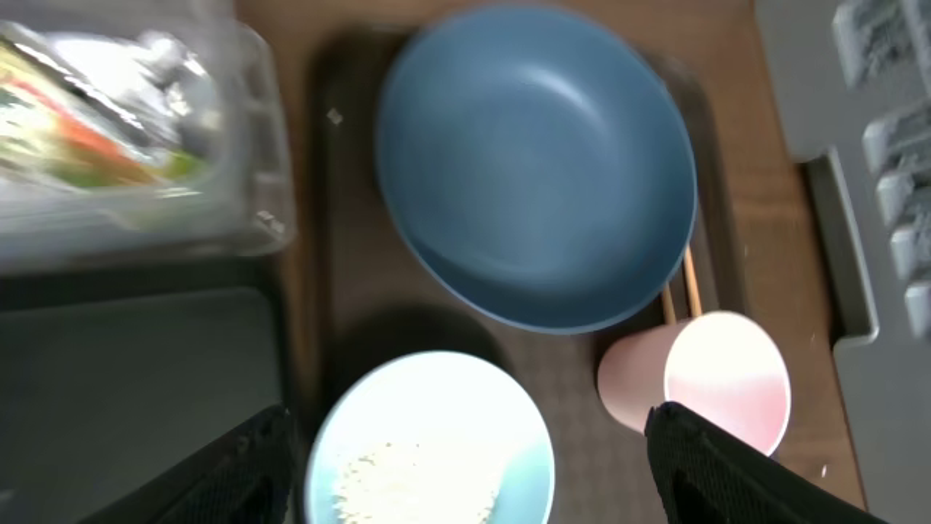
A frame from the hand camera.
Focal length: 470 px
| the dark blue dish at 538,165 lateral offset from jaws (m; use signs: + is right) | +0.048 |
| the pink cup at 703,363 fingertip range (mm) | 226 |
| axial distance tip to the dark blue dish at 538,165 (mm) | 249 |
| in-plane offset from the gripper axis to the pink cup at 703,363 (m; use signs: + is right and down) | (+0.136, +0.100) |
